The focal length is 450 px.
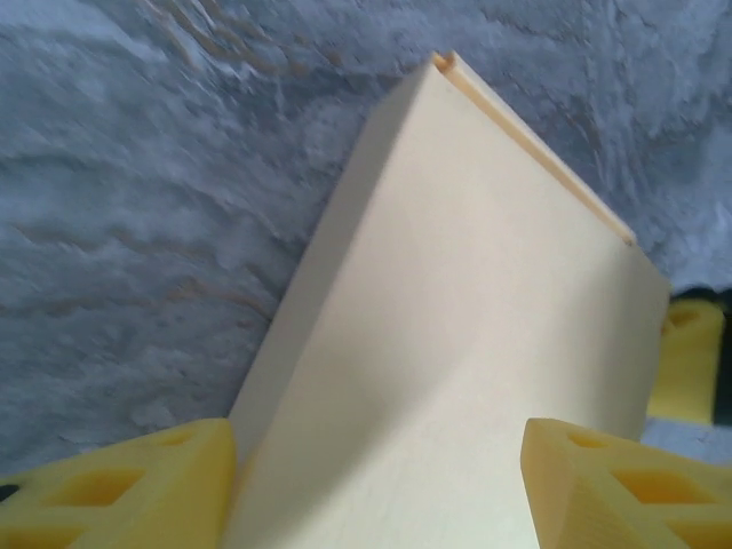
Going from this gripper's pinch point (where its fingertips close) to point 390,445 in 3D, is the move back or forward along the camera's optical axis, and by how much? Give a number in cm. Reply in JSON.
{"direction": "forward", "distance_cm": 2.1}

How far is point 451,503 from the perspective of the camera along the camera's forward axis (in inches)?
4.84

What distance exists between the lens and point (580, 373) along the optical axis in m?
0.156

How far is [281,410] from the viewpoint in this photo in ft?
0.327

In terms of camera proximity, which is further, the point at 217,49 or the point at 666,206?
the point at 666,206

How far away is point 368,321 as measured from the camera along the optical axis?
0.369 feet

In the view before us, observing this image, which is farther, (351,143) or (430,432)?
(351,143)

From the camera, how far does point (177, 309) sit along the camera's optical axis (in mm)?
123

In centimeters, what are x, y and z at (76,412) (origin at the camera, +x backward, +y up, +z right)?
(-11.0, -3.4, -7.3)

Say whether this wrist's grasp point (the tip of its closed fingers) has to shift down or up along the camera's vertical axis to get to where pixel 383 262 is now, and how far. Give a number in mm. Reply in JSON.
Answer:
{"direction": "up", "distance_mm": 38}

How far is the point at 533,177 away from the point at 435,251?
0.049 meters

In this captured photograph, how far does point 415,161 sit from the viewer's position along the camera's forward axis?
0.122 meters

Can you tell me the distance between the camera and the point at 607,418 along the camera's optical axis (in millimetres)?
164

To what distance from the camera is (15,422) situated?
0.103m

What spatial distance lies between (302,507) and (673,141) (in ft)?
0.979

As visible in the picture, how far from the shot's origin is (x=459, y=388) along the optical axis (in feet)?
0.415

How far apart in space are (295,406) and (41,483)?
0.048 metres

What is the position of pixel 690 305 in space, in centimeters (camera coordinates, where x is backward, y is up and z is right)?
(-18.8, -1.3, 13.5)

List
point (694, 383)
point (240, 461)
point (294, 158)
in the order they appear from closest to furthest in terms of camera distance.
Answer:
point (240, 461) → point (294, 158) → point (694, 383)

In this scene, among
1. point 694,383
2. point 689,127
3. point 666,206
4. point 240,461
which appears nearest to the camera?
point 240,461

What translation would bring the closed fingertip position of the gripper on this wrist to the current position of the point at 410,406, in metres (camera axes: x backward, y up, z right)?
(-0.025, 0.001, 0.009)

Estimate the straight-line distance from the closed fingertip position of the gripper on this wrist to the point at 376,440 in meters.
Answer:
0.020

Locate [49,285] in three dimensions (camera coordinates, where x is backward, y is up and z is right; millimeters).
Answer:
(-108, -2, -78)

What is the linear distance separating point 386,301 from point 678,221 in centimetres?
24.5

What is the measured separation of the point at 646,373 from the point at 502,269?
9.4 centimetres

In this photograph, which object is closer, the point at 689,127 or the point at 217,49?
the point at 217,49

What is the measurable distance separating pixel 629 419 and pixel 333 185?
144mm
